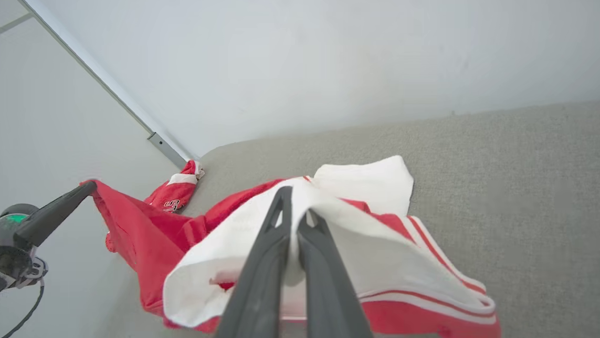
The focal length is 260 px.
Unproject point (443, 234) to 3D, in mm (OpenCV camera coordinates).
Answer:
(120, 55, 214)

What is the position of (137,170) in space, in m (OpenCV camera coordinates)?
(-0.625, 0.004, 0.981)

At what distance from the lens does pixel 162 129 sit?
40.92 inches

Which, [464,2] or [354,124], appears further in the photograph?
[354,124]

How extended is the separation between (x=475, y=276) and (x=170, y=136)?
44.16 inches

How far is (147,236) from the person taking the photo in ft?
0.774

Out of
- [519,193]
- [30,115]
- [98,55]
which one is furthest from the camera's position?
[98,55]

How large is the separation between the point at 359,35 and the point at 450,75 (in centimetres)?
16.3

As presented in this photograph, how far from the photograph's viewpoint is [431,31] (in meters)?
0.376

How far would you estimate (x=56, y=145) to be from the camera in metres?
0.801

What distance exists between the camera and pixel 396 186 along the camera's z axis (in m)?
0.264

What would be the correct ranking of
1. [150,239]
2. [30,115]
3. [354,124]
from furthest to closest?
[30,115] > [354,124] > [150,239]

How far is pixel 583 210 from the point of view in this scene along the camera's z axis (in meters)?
0.177

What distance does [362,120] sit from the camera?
0.557 m

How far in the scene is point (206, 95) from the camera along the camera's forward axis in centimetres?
74.5

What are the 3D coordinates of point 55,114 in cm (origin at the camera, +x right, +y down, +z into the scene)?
(-78.4, -17.5, 79.8)

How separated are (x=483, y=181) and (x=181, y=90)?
80.0cm

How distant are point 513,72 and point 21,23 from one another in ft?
4.115

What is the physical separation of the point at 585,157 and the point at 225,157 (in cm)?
53.5

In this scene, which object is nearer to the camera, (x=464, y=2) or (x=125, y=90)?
(x=464, y=2)

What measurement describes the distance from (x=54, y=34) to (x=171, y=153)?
0.523 m

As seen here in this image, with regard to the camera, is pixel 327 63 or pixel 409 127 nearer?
pixel 409 127

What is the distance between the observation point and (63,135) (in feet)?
2.670
